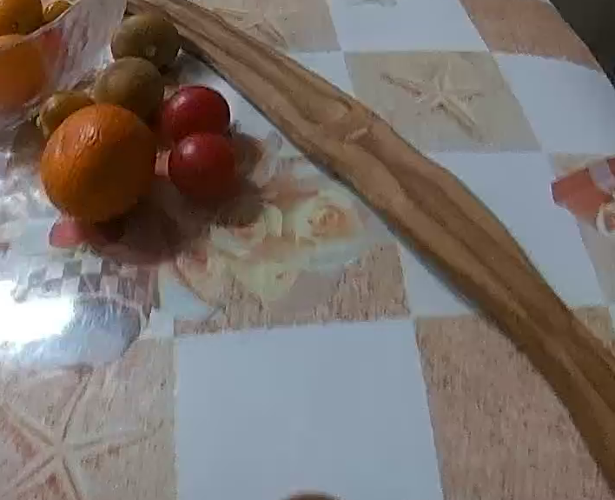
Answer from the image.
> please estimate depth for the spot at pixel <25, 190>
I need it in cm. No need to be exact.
17
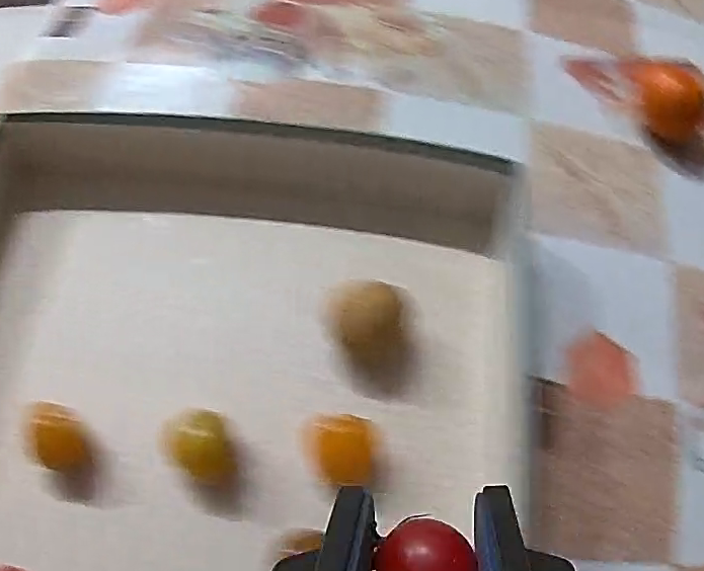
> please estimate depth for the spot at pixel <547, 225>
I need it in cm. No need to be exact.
25
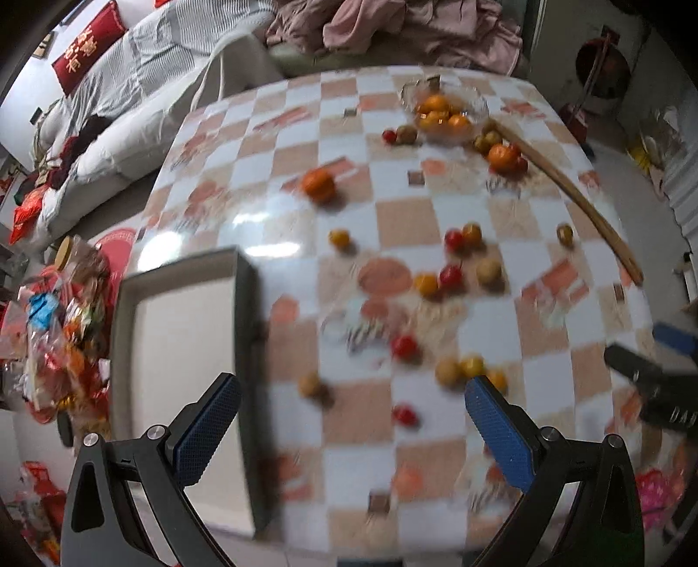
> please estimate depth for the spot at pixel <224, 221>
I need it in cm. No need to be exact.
31
